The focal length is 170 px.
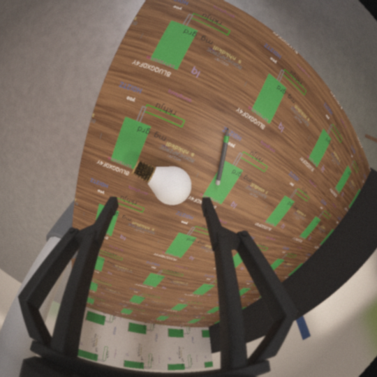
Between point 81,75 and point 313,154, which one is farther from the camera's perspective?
point 81,75

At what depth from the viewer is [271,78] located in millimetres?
196

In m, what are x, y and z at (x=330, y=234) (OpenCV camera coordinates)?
(0.480, 0.148, 0.407)

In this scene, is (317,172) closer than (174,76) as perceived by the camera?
No

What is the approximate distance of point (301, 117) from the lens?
0.228m

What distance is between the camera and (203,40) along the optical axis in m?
0.164

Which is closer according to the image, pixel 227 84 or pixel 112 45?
pixel 227 84

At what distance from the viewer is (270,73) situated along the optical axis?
0.192 metres

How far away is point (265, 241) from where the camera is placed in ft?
1.178

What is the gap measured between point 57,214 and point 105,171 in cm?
153.0

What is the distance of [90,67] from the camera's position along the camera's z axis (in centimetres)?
74.6

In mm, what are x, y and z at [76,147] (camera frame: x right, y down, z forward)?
(-798, -302, 993)

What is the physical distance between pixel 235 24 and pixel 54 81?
4.133 ft

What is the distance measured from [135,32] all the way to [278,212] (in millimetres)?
406

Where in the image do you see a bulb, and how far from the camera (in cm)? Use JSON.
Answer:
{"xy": [165, 181], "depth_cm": 20.8}

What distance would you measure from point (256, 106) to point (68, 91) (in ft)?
3.954

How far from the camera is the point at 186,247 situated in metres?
0.337

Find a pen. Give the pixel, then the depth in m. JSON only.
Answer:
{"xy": [222, 157], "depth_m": 0.243}

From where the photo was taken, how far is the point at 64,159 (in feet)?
3.322
